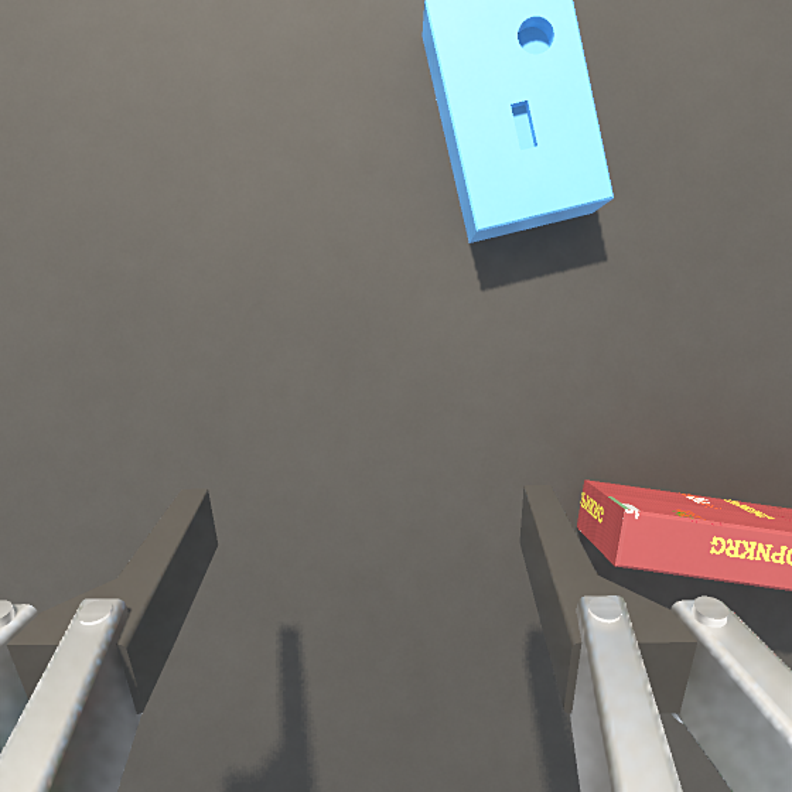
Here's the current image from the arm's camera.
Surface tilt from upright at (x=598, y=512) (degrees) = 0
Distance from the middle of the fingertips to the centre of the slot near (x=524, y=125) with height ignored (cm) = 10.1
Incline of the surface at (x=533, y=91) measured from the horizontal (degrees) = 0
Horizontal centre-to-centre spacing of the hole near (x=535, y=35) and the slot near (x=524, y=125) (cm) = 2.3
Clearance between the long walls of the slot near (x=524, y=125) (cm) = 0.5
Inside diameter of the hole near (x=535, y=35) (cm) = 0.9
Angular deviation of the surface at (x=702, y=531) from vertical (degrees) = 88
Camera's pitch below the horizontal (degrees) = 85
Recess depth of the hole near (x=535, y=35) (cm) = 0.5
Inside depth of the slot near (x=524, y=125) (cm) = 0.3
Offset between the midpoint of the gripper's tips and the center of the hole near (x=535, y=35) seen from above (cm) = 12.3
